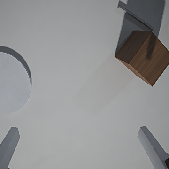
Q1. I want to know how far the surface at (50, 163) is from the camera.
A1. 228 millimeters

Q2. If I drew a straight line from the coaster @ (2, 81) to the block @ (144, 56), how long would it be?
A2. 171 millimeters

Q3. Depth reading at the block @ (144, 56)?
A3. 132 millimeters

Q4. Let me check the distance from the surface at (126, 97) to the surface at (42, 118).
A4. 123 millimeters

